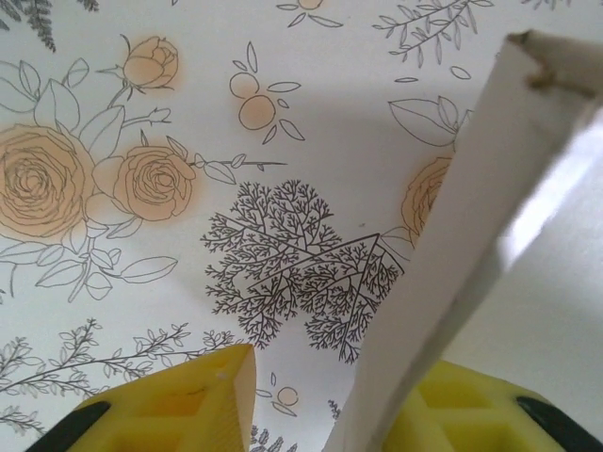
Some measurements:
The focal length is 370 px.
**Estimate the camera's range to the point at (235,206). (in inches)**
5.0 in

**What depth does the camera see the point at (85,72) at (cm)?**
12.3 cm

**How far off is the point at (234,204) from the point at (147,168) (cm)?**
3.2 cm

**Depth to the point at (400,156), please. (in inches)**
5.0 in

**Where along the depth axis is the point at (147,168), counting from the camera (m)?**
0.126 m

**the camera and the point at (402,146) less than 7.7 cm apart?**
no

